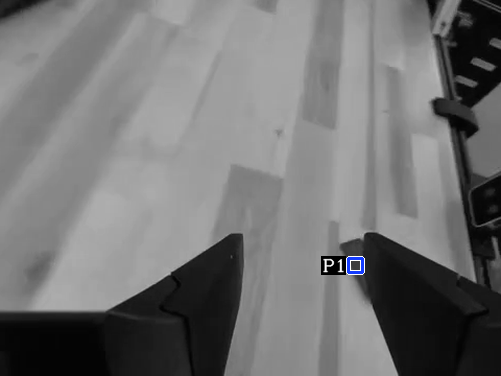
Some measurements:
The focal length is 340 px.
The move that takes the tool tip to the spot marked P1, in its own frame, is 5.4 cm right, 9.2 cm down and 13.6 cm forward.
